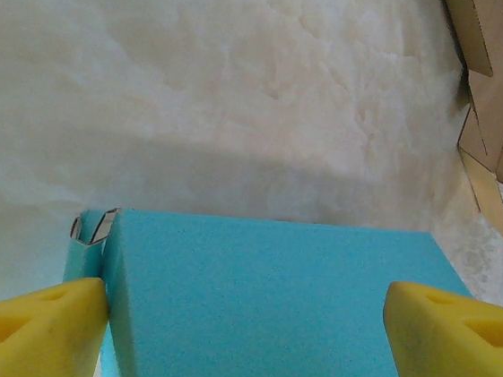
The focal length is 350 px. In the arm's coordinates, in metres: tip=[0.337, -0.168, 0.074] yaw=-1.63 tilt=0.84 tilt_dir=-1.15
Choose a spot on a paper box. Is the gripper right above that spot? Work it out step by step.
Paper box: pixel (491, 0)
Going straight down, the gripper lands at: (216, 283)
Error right in the image ≈ 0.403 m
Error up in the image ≈ 0.188 m
Image right, in the arm's axes = (cos(yaw), sin(yaw)) = (cos(-1.63), sin(-1.63)) = (-0.059, -0.998)
Image up, in the arm's axes = (-sin(yaw), cos(yaw)) = (0.998, -0.059)
Move = error right * image right + error up * image up = 0.403 * (-0.059, -0.998) + 0.188 * (0.998, -0.059) = (0.164, -0.413) m
New position = tip + move = (0.337, -0.168) + (0.164, -0.413) = (0.501, -0.581) m
Distance to move = sqrt(0.164^2 + (-0.413)^2) = 0.444 m
Lined up (within 0.02 m)? 0.444 >= 0.02, so no
